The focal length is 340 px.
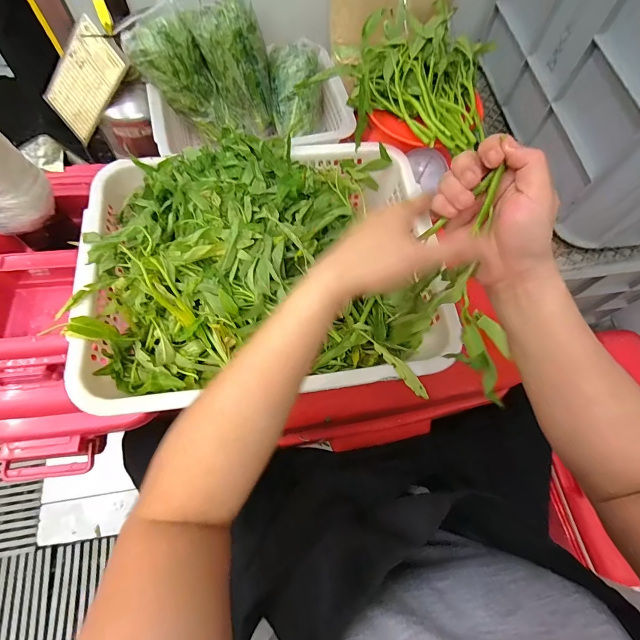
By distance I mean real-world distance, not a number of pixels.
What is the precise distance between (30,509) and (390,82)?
1266 mm

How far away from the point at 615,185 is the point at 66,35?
0.890m

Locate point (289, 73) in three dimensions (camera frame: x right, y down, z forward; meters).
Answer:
(-0.051, -0.410, 0.570)

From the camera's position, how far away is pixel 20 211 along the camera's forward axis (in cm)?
42.5

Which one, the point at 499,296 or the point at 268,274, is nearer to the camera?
the point at 499,296

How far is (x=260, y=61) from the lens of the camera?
551 millimetres

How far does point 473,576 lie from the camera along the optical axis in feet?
0.683

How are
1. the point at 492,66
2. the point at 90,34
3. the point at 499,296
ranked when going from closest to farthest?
the point at 499,296, the point at 90,34, the point at 492,66

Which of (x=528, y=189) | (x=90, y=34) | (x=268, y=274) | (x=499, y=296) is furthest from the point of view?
(x=90, y=34)

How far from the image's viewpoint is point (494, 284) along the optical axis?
0.920ft

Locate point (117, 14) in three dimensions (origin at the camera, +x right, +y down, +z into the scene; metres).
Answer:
(-0.337, -0.509, 0.571)

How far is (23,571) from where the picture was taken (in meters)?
0.851

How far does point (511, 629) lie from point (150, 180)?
566 mm

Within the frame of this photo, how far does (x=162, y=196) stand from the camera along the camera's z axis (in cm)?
48.1

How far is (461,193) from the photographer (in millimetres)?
260

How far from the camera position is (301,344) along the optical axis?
0.808ft

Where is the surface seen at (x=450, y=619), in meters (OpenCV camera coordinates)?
(0.069, 0.158, 0.181)

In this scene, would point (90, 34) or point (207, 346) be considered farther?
point (90, 34)

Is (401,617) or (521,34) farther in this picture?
(521,34)

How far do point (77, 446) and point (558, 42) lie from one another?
2.839ft

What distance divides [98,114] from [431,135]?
0.563m

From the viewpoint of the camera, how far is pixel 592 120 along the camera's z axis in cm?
43.9

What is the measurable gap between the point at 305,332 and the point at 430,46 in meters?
0.448
